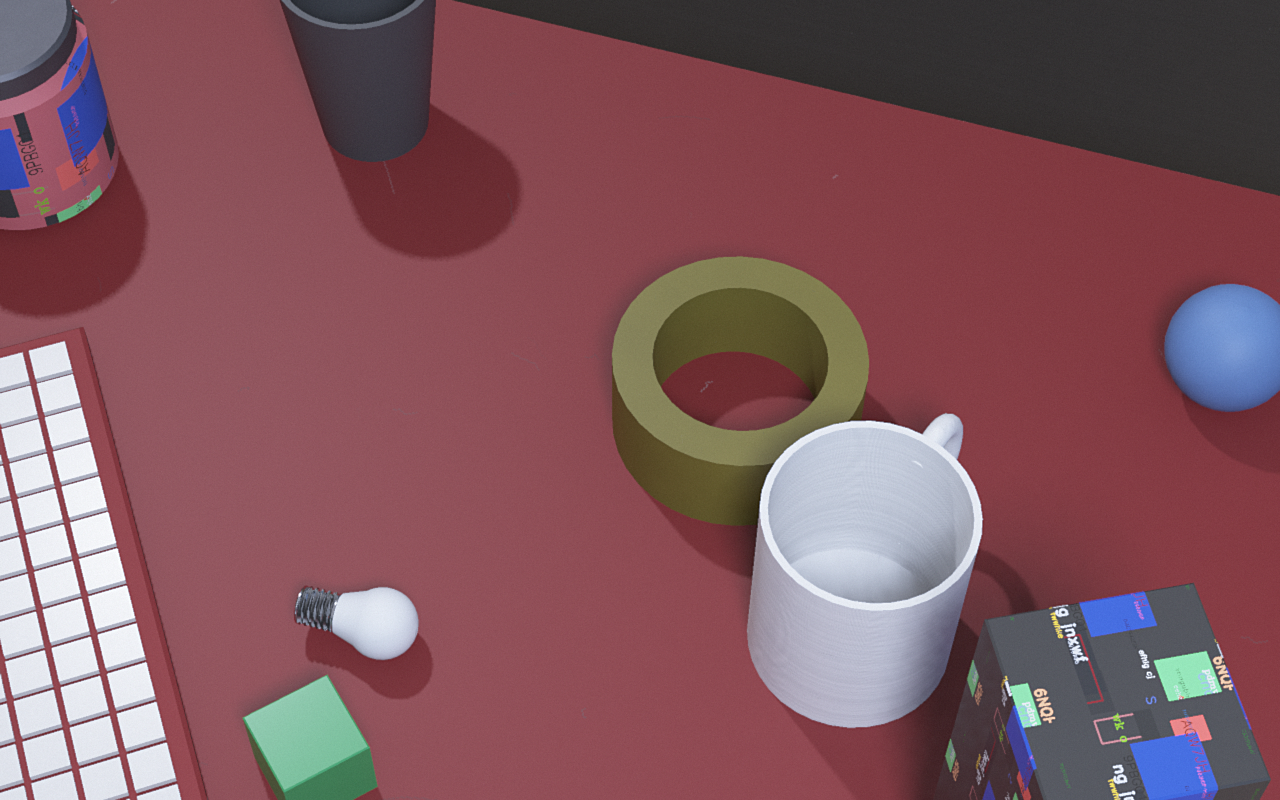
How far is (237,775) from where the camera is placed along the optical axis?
0.899 metres

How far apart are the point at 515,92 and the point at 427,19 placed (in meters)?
0.100

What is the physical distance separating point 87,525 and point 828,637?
322mm

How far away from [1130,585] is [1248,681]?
6.3 centimetres

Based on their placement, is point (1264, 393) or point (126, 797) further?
point (1264, 393)

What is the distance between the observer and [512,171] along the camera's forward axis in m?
1.080

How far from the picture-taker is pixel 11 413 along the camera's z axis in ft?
3.205

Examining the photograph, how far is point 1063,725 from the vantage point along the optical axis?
0.686m

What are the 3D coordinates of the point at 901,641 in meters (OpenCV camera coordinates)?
(0.101, 0.093, 0.856)

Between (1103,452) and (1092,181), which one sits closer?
(1103,452)

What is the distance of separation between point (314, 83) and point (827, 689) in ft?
1.247

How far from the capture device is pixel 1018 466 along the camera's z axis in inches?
38.86

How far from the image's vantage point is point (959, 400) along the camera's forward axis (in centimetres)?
100.7

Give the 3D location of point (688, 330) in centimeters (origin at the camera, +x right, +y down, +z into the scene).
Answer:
(2.2, -3.1, 99.6)

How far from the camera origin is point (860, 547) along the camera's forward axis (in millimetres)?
955

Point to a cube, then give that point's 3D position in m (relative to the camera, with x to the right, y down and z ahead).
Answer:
[311,746], at (-0.128, 0.135, 0.866)

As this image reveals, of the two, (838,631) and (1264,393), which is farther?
(1264,393)

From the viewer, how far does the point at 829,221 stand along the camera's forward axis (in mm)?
1065
